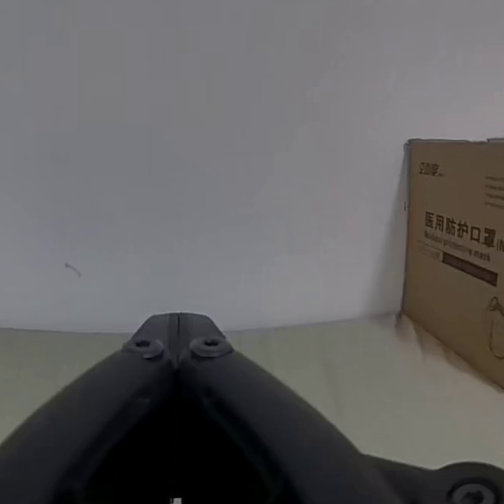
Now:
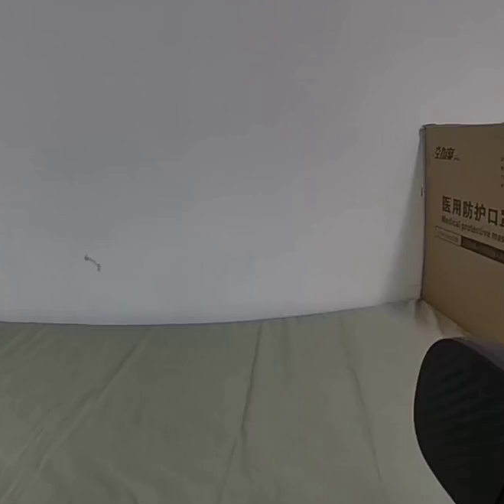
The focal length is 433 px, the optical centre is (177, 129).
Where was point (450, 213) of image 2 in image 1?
[432, 229]
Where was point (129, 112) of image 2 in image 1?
[113, 120]
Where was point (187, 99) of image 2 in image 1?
[172, 108]
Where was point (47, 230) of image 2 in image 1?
[27, 236]
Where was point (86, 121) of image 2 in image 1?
[69, 127]
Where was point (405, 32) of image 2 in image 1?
[393, 46]
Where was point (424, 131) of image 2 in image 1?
[409, 145]
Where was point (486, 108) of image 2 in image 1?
[472, 124]
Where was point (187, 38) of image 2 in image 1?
[174, 47]
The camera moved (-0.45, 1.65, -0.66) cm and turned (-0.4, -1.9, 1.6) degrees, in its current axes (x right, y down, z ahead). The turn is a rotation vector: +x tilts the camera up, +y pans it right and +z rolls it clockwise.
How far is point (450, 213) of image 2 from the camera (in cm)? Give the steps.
In image 1: (432, 229)
Lens distortion: too large to triangulate
Estimated depth ≈ 96.1 cm
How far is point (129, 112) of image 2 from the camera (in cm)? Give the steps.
In image 1: (113, 120)
Lens distortion: small
Without the rotation = (113, 120) rotated by (0.4, 1.9, -1.6) degrees = (127, 119)
Parallax in y = 119 − 112 = 7 px, too small to triangulate
Estimated depth ≈ 110.9 cm
